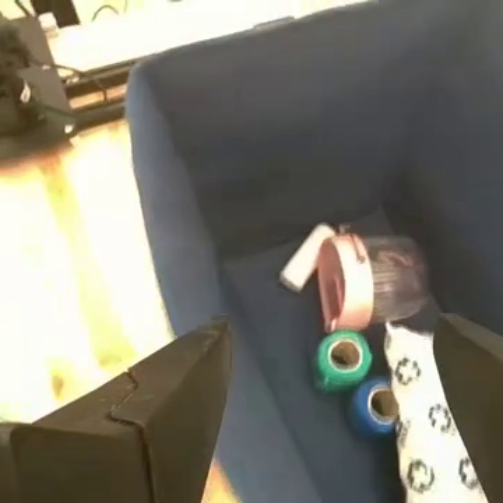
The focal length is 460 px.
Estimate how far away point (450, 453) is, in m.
0.354
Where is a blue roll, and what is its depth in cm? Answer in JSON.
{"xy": [375, 405], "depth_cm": 39.3}
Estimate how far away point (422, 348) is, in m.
0.383
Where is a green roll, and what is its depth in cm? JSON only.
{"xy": [343, 361], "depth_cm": 41.4}
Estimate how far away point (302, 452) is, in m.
0.411
